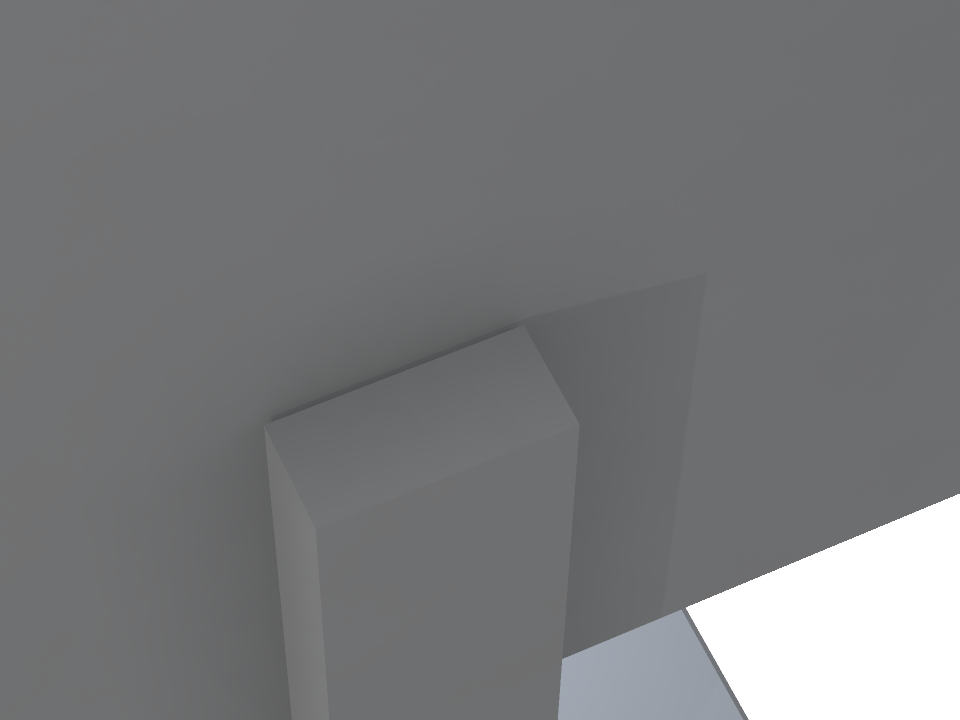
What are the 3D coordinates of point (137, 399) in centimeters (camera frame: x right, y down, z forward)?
(-6.3, 0.7, 55.6)

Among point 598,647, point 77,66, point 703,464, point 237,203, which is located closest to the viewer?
point 77,66

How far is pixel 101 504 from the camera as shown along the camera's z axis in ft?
1.904

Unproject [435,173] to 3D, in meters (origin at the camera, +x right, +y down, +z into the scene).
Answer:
(-0.008, -0.033, 0.540)

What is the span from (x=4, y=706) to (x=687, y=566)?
0.176 metres

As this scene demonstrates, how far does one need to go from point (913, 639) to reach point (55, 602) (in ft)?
1.121

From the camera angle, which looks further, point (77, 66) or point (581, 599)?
point (581, 599)

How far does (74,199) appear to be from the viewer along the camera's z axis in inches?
19.66

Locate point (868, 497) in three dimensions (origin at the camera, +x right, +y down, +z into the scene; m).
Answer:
(0.094, 0.033, 0.735)

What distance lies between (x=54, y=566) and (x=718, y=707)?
302mm

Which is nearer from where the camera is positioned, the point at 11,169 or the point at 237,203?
the point at 11,169

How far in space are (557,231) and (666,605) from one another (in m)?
0.183

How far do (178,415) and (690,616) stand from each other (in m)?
0.326

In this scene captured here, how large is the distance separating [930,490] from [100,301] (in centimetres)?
28.7

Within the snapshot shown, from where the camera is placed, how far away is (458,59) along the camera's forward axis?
0.515m

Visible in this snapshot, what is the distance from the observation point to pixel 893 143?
1.979 ft

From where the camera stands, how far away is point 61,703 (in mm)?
638

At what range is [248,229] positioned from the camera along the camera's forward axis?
1.734 feet

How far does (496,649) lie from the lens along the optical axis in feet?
2.119

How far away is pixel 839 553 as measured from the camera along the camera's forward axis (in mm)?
886

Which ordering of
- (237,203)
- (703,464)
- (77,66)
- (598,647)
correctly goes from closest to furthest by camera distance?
1. (77,66)
2. (237,203)
3. (703,464)
4. (598,647)

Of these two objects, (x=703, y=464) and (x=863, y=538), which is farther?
(x=863, y=538)

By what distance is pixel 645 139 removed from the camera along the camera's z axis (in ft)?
1.843
